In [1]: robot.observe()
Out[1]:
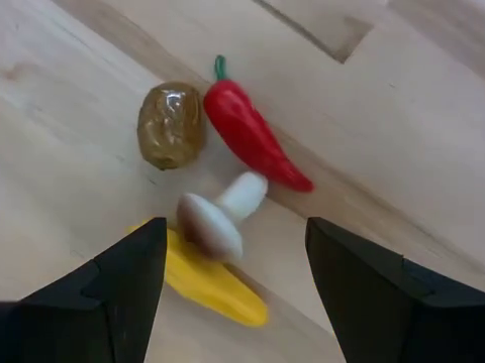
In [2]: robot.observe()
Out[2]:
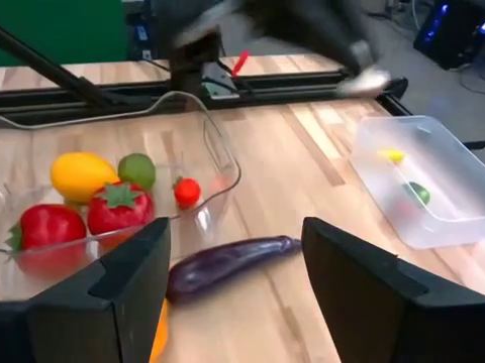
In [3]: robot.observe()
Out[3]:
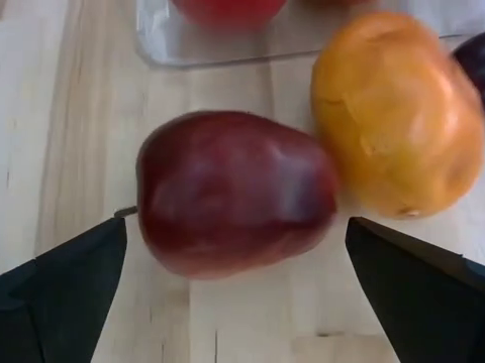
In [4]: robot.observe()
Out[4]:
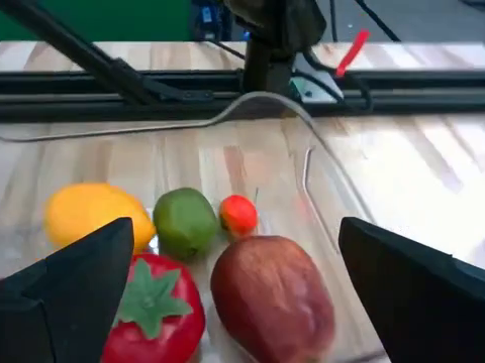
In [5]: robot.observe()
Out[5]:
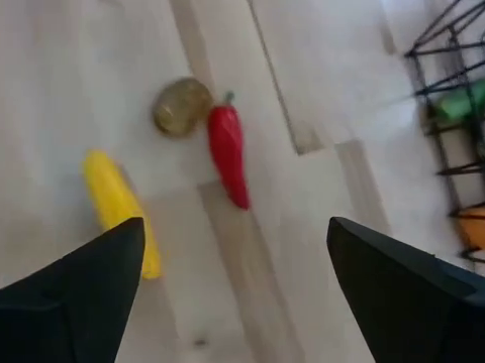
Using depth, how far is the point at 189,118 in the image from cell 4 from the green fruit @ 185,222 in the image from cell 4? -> About 17.1 centimetres, straight-line.
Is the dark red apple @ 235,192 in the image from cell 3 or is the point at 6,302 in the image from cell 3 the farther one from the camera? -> That's the dark red apple @ 235,192 in the image from cell 3.
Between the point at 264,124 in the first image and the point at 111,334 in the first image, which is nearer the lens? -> Closer: the point at 111,334 in the first image
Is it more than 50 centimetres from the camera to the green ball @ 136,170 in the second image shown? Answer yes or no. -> no
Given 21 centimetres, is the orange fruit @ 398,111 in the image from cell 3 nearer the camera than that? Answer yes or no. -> yes
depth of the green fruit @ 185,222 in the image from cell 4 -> 22.3 centimetres.
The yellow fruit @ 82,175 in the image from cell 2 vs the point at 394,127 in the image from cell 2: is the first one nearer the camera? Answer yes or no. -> yes
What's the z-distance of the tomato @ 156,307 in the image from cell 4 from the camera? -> Approximately 16.0 centimetres.
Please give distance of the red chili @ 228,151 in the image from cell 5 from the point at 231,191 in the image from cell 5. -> Roughly 2.0 centimetres in a straight line.
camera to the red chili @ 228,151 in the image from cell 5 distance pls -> 16.0 centimetres, roughly.
